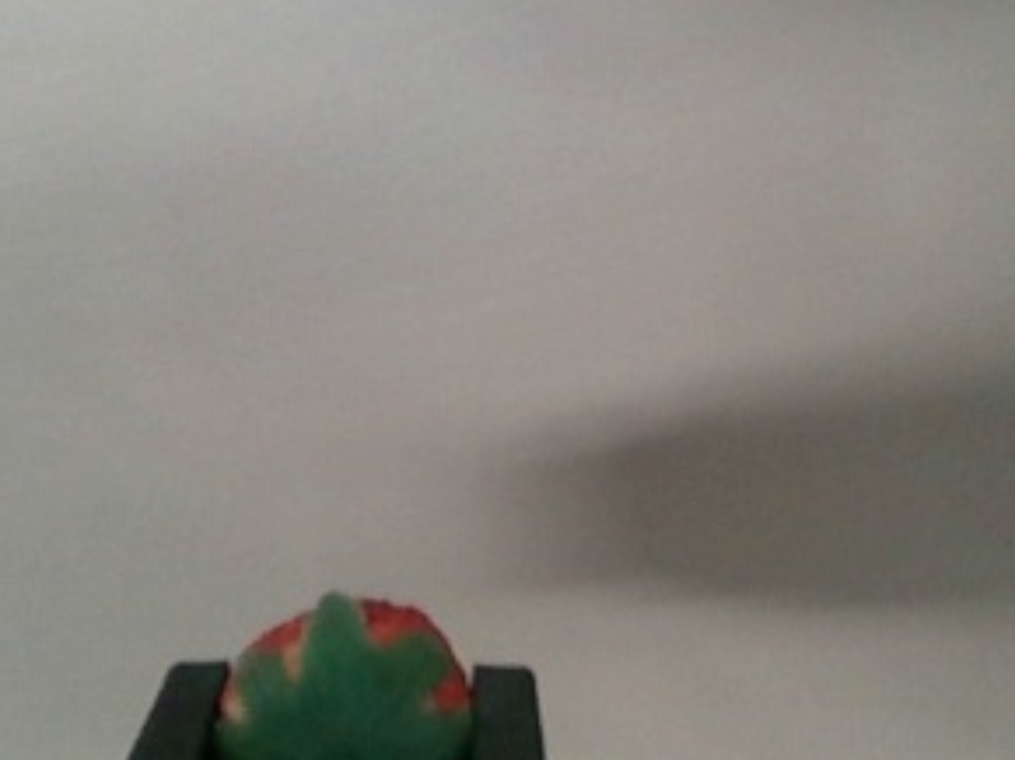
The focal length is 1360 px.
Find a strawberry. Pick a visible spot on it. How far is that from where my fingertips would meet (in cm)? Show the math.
Where the fingertips would meet: at (357, 747), depth ≈ 16.4 cm
Strawberry: at (341, 730), depth ≈ 13.6 cm
Ahead = object depth − fingertip depth = 13.6 − 16.4 = -2.8 cm
Right of the fingertips ≈ 0.0 cm
Down from the fingertips ≈ -1.2 cm
Total distance = √(ahead² + right² + down²) = √((-2.8)² + 0.0² + (-1.2)²) = 3.0 cm
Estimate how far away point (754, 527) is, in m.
0.21
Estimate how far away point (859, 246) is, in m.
0.19
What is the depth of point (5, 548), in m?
0.25
